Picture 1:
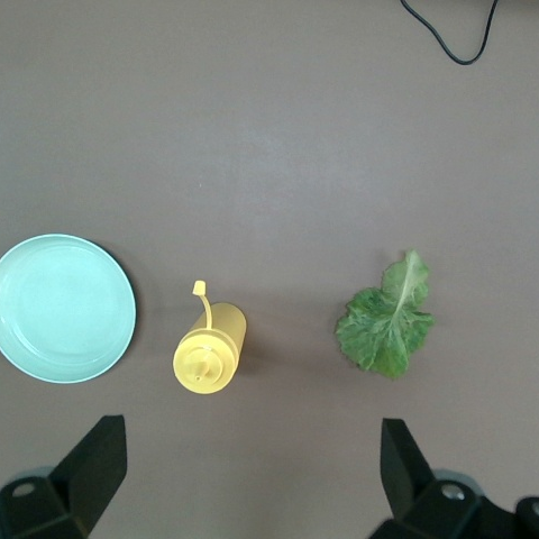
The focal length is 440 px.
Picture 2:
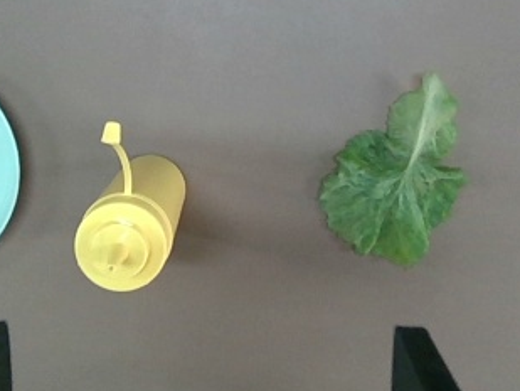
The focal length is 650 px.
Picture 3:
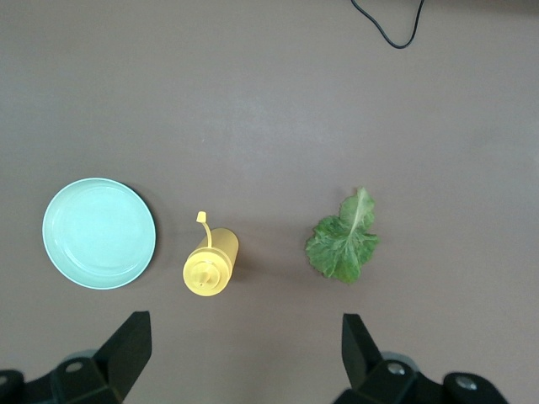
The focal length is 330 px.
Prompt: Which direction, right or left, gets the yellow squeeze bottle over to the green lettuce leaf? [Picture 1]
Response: right

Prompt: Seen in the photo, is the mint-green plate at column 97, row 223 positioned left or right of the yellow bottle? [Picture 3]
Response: left

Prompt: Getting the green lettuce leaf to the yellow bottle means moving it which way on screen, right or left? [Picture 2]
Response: left

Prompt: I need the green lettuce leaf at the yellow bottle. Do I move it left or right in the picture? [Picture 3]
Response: left

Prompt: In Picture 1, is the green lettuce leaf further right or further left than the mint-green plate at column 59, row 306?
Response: right

